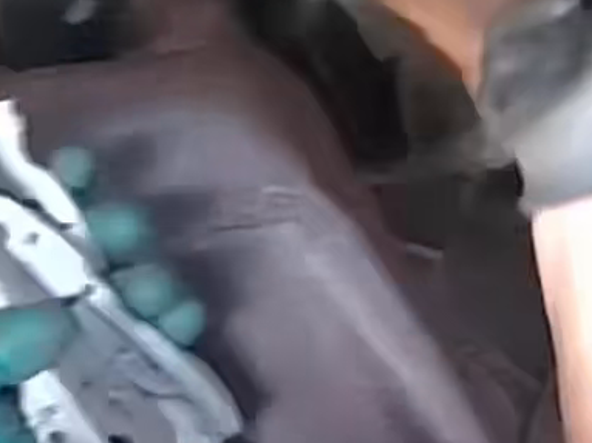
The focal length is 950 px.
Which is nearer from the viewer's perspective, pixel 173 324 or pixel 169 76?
pixel 173 324

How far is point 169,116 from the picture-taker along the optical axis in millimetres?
424

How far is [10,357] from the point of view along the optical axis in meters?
0.35

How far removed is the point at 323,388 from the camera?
0.43 metres

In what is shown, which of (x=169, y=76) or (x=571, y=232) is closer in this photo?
(x=571, y=232)

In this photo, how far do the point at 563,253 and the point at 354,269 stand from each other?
86 millimetres

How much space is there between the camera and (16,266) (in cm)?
36.5

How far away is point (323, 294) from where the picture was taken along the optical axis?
43.0 centimetres

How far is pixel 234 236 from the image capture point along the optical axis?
426mm

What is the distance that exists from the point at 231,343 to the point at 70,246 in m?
0.09

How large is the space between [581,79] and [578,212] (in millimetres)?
55

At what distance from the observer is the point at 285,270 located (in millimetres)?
430

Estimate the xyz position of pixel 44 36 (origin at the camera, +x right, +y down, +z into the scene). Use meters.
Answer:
(-0.232, -0.171, 0.850)

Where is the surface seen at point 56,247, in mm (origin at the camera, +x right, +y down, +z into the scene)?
(-99, 11, 381)

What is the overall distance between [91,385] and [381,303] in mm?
135

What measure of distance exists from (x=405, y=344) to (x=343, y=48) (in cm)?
42.7

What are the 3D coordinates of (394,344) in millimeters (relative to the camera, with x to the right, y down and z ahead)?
(43, 55, 428)

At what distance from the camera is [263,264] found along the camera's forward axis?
0.43m

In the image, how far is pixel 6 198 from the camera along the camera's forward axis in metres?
0.37

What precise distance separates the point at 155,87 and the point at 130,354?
5.19 inches
